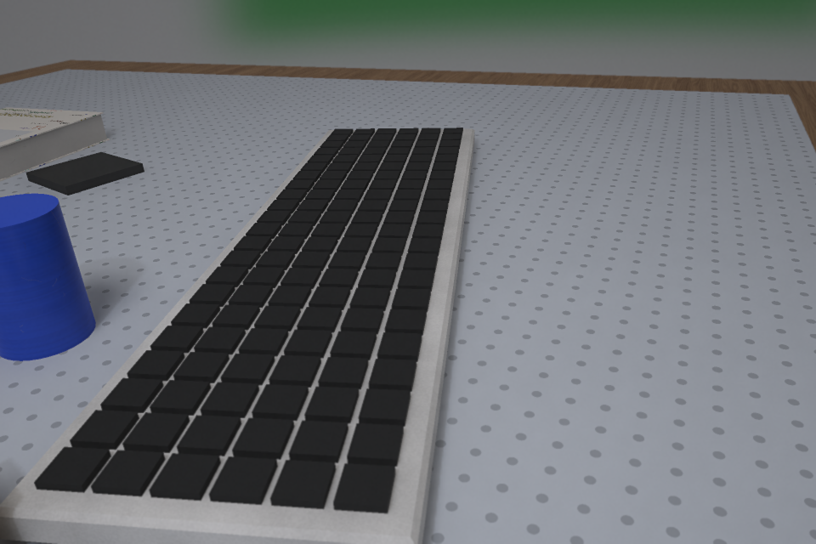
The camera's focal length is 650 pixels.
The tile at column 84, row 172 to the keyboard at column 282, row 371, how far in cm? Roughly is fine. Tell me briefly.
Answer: 36 cm
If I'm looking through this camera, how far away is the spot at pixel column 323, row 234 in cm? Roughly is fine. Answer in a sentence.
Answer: The camera is 36 cm from the spot at pixel column 323, row 234.
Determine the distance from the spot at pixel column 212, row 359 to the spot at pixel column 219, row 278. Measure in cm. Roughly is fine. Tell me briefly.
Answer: About 7 cm apart.
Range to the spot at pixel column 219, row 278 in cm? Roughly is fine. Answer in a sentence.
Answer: It's 32 cm away.
